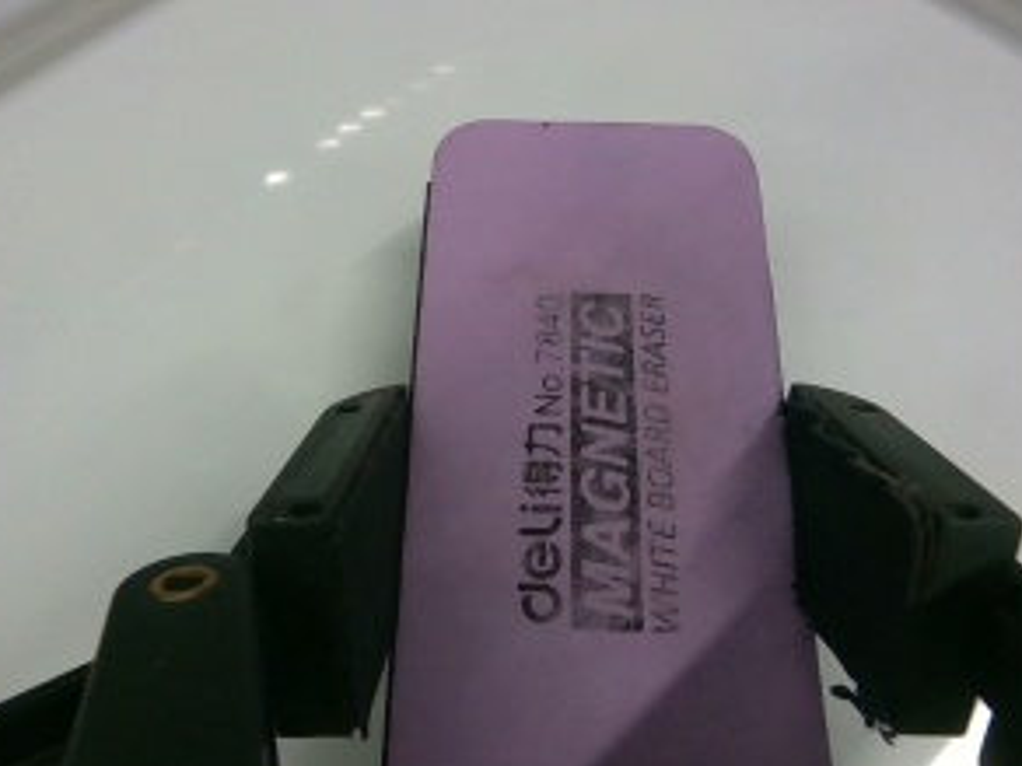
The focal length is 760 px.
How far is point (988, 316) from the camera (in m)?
0.140
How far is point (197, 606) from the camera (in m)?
0.063
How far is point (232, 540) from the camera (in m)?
0.126
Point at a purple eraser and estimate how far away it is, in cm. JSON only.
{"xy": [610, 708], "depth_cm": 7.9}
